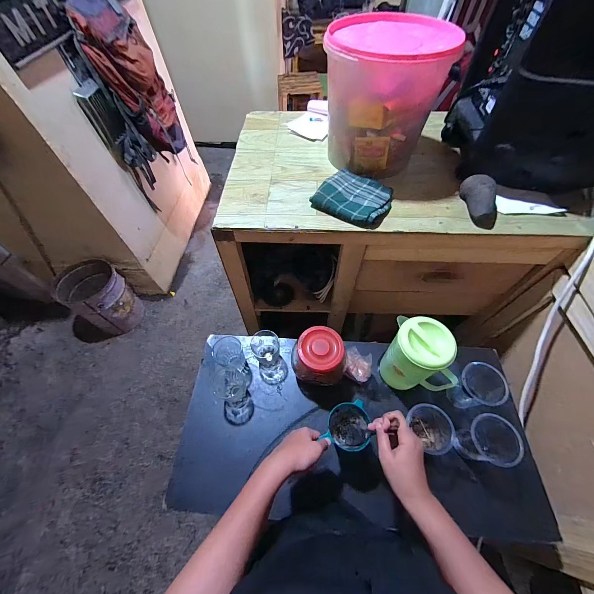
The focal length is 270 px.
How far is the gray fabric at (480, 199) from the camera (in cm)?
56.8
